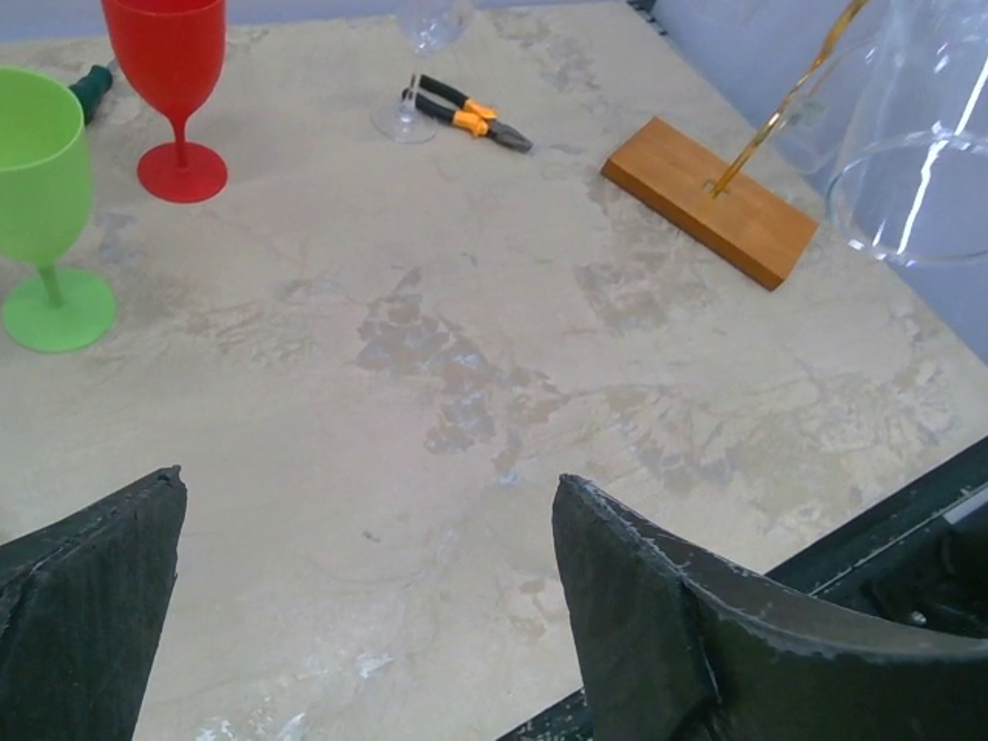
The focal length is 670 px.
<question>Does moving the red goblet to the image centre require increasing its x-coordinate?</question>
<answer>yes</answer>
<question>Which side of the image has the red goblet in it, right or left?</question>
<answer>left</answer>
